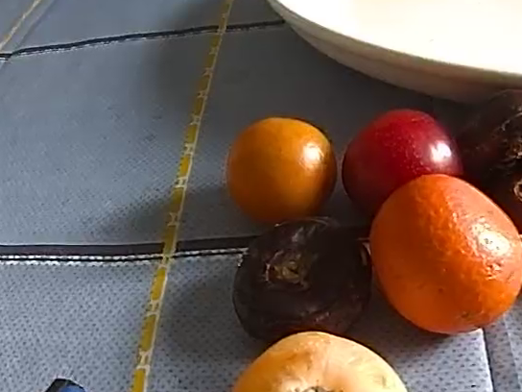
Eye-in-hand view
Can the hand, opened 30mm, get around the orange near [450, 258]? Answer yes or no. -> No
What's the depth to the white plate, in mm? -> 313mm
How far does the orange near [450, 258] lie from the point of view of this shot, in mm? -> 148mm
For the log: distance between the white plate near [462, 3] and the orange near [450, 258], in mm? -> 217mm
